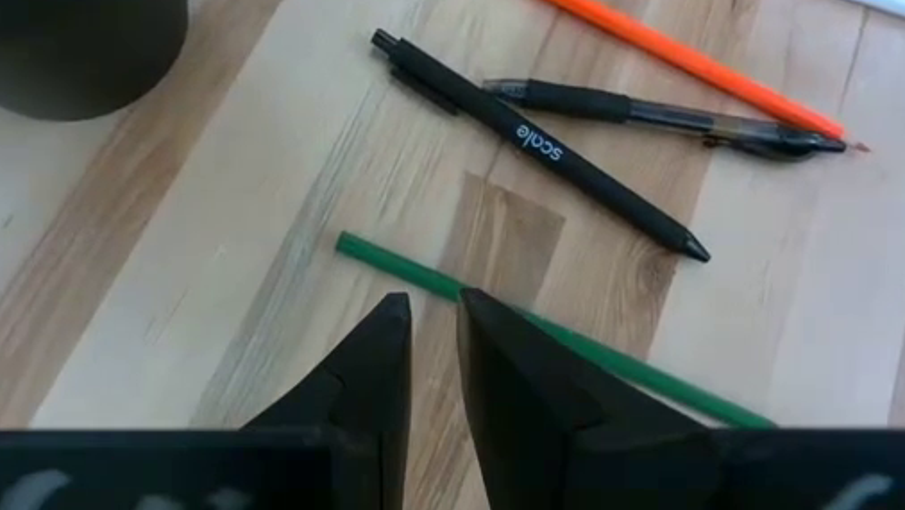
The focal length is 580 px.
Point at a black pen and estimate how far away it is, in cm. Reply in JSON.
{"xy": [417, 68], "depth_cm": 21.4}
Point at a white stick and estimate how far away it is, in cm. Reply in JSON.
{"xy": [886, 0], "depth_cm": 24.4}
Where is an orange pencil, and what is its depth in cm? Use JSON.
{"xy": [628, 29], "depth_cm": 23.0}
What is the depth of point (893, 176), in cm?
22.9
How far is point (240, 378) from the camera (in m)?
0.189
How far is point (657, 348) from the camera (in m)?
0.203
